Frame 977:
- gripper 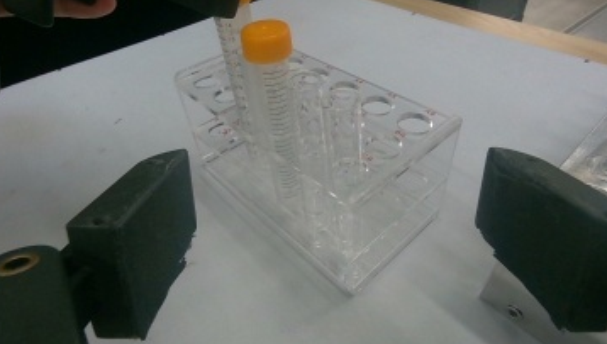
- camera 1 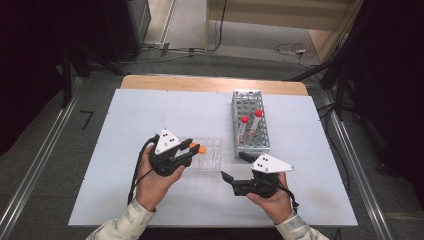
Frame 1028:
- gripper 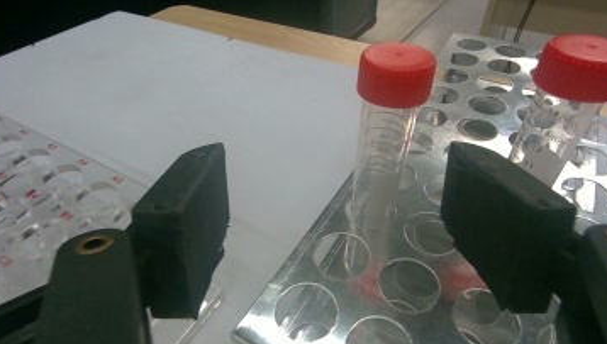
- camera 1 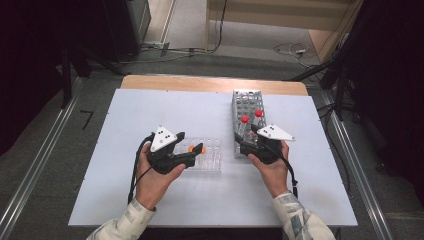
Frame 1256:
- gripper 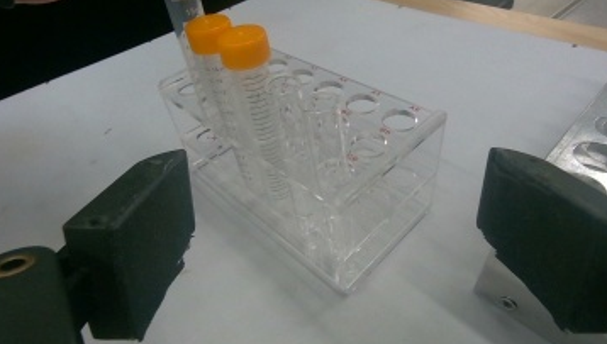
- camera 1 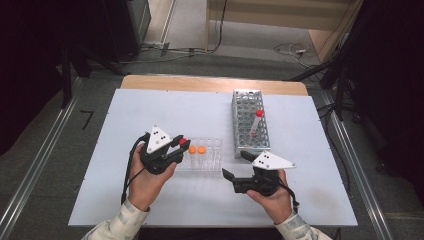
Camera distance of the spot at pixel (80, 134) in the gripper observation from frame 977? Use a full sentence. The spot at pixel (80, 134) in the gripper observation from frame 977 sits 32 cm from the camera.
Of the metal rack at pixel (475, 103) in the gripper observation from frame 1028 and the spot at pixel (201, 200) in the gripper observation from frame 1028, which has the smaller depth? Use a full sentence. In the comparison between the metal rack at pixel (475, 103) in the gripper observation from frame 1028 and the spot at pixel (201, 200) in the gripper observation from frame 1028, the closer to the camera is the spot at pixel (201, 200) in the gripper observation from frame 1028.
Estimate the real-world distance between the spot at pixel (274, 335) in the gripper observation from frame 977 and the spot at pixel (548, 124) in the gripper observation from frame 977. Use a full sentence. The real-world distance between the spot at pixel (274, 335) in the gripper observation from frame 977 and the spot at pixel (548, 124) in the gripper observation from frame 977 is approximately 26 cm.
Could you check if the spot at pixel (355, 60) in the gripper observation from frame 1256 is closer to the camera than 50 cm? yes
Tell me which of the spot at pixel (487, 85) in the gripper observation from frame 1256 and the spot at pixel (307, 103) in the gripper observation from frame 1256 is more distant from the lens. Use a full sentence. Between the spot at pixel (487, 85) in the gripper observation from frame 1256 and the spot at pixel (307, 103) in the gripper observation from frame 1256, the object deeper in the scene is the spot at pixel (487, 85) in the gripper observation from frame 1256.
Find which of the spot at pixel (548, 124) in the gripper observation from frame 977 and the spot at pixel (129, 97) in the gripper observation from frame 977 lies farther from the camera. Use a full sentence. Given the spot at pixel (548, 124) in the gripper observation from frame 977 and the spot at pixel (129, 97) in the gripper observation from frame 977, the farther one from the lens is the spot at pixel (129, 97) in the gripper observation from frame 977.
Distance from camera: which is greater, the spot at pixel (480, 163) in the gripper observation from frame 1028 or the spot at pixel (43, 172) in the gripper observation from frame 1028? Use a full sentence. Of the spot at pixel (480, 163) in the gripper observation from frame 1028 and the spot at pixel (43, 172) in the gripper observation from frame 1028, the one sitting further away is the spot at pixel (43, 172) in the gripper observation from frame 1028.
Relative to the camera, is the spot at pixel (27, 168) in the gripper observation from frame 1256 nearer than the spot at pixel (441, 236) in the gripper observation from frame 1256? no
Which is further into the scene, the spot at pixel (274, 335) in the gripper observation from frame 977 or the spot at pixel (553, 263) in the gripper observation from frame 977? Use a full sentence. Of the pair the spot at pixel (274, 335) in the gripper observation from frame 977 and the spot at pixel (553, 263) in the gripper observation from frame 977, the one farther out is the spot at pixel (274, 335) in the gripper observation from frame 977.
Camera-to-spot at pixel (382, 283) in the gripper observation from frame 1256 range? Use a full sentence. The spot at pixel (382, 283) in the gripper observation from frame 1256 sits 20 cm from the camera.
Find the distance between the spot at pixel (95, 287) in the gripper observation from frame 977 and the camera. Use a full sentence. The spot at pixel (95, 287) in the gripper observation from frame 977 has a depth from the camera of 7 cm.
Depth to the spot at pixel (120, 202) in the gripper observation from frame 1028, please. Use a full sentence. The spot at pixel (120, 202) in the gripper observation from frame 1028 has a depth from the camera of 15 cm.
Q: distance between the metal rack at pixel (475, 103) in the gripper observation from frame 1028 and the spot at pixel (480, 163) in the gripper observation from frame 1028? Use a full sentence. The Euclidean distance from the metal rack at pixel (475, 103) in the gripper observation from frame 1028 to the spot at pixel (480, 163) in the gripper observation from frame 1028 measures 12 cm.
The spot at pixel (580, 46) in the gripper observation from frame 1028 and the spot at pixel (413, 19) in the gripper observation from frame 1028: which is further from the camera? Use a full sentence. Between the spot at pixel (580, 46) in the gripper observation from frame 1028 and the spot at pixel (413, 19) in the gripper observation from frame 1028, the more distant from the lens is the spot at pixel (413, 19) in the gripper observation from frame 1028.
